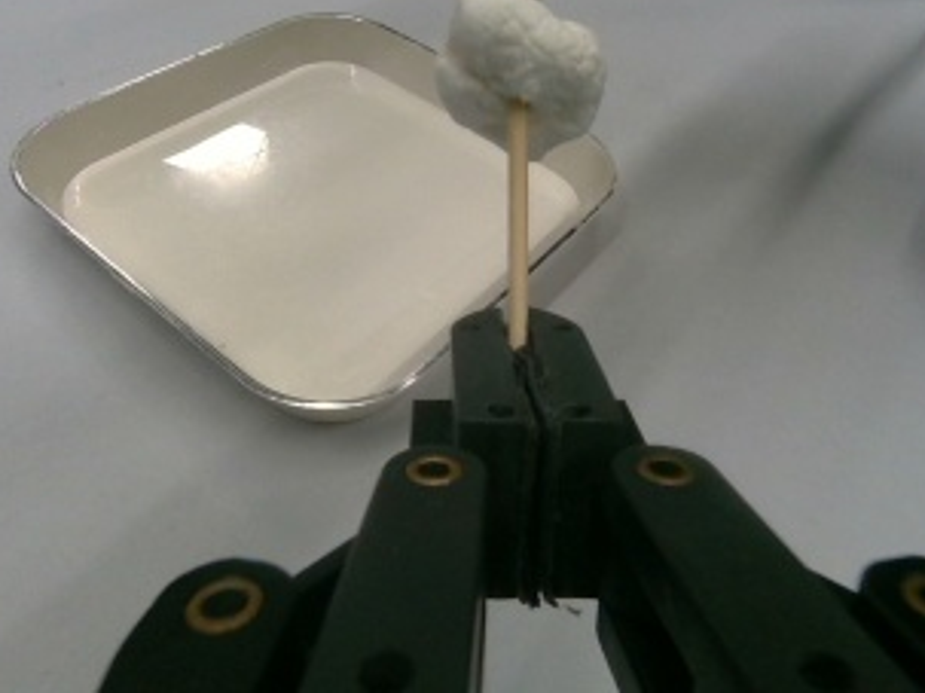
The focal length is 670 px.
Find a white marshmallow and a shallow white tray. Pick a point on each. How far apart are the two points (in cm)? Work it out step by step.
White marshmallow: pixel (520, 56), depth ~ 11.2 cm
Shallow white tray: pixel (270, 181), depth ~ 22.5 cm
Offset in the image plane ~ 7.2 cm
Depth offset = 22.5 - 11.2 = 11.3 cm
Distance = sqrt(offset in the image plane**2 + depth offset**2) = sqrt(7.2**2 + 11.3**2) = 13.4 cm
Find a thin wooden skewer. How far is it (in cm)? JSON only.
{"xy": [517, 126], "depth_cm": 12.4}
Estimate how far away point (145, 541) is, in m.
0.15
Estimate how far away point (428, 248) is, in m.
0.21
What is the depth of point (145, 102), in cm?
22.7
